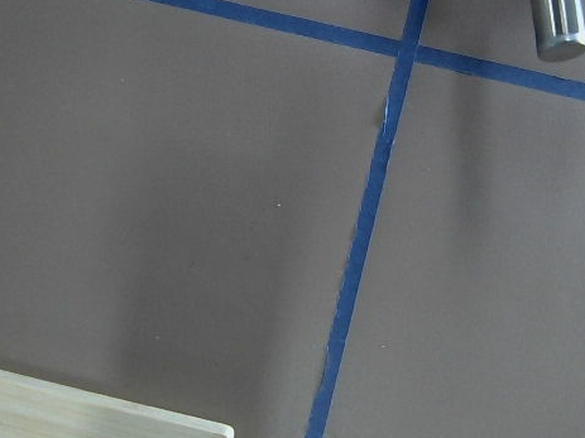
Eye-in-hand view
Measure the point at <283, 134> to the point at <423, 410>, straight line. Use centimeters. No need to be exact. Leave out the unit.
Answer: 18
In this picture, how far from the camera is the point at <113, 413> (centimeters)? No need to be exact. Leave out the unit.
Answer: 34
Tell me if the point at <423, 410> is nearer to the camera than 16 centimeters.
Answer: No.
